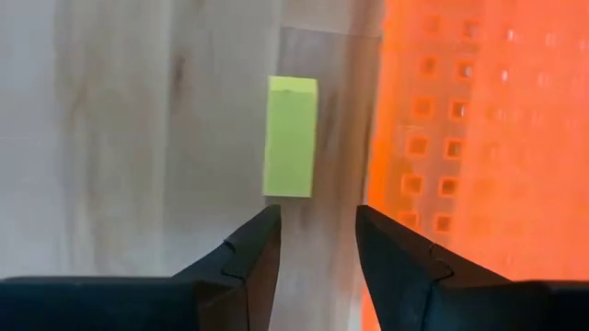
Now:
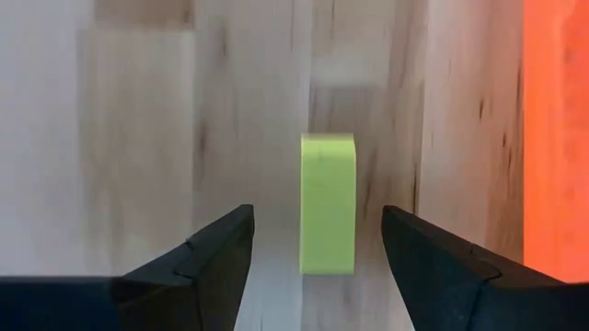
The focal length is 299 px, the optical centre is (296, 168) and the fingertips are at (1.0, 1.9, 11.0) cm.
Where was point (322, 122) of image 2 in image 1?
[289, 66]
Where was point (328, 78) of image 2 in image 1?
[297, 25]
